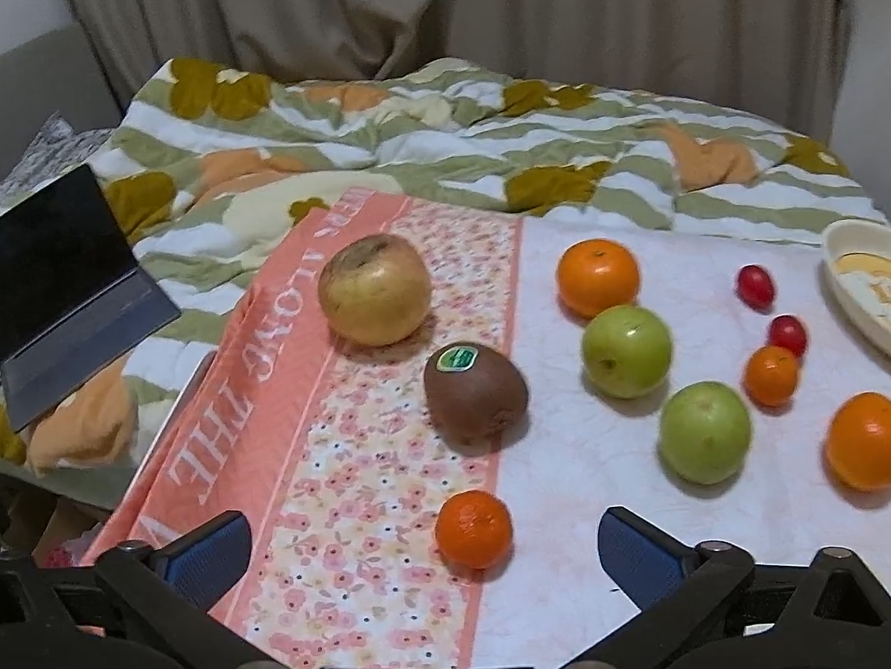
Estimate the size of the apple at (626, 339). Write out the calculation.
Real size ~ 5.3 cm
Edges: (626, 305), (626, 398)
Size in the image = 398 - 305 = 93 px
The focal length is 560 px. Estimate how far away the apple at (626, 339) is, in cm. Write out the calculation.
Depth = focal length * real size / size in the image = 560 * 5.3 / 93 = 31.9 cm
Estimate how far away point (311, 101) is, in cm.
103.5
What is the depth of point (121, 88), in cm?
135.2
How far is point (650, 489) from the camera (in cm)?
27.7
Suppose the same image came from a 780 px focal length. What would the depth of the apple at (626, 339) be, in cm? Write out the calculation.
Depth = focal length * real size / size in the image = 780 * 5.3 / 93 = 44.5 cm
